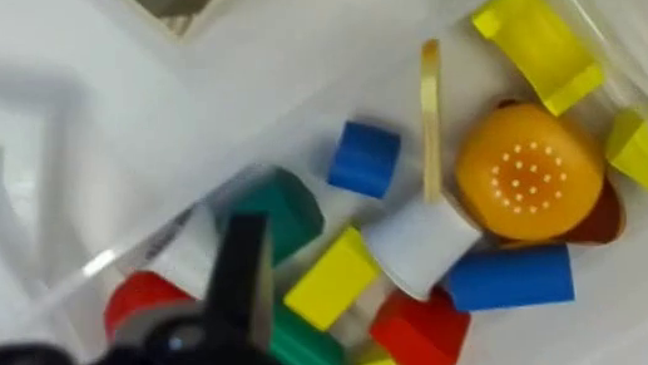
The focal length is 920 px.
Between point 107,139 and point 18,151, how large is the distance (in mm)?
45

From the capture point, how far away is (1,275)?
490mm

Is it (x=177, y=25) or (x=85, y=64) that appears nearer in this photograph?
(x=177, y=25)

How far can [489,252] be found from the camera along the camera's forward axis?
1.565ft

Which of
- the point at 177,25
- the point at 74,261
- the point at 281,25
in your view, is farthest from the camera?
the point at 74,261

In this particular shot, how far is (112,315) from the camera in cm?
48.8

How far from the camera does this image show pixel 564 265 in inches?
18.10

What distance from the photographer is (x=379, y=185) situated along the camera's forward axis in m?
0.457

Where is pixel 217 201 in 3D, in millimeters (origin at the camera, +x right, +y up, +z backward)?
(-56, -10, -487)

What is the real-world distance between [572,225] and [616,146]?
0.146 ft

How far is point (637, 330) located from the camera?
50.0cm

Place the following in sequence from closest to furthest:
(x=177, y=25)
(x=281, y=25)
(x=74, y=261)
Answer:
(x=177, y=25) < (x=281, y=25) < (x=74, y=261)

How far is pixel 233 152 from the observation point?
1.600 ft

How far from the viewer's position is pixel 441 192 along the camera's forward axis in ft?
1.501

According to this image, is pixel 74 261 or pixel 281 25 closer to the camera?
pixel 281 25

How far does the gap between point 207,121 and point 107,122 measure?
0.054 m

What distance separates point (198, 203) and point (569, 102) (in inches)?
7.61

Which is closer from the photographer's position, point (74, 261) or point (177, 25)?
point (177, 25)

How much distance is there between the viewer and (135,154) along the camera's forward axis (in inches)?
19.51

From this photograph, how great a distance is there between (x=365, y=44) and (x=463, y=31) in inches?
1.92

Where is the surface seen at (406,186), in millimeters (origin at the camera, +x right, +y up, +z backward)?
(43, -2, -481)

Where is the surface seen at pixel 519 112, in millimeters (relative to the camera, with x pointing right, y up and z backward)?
(94, 34, -438)

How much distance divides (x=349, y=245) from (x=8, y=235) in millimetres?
180
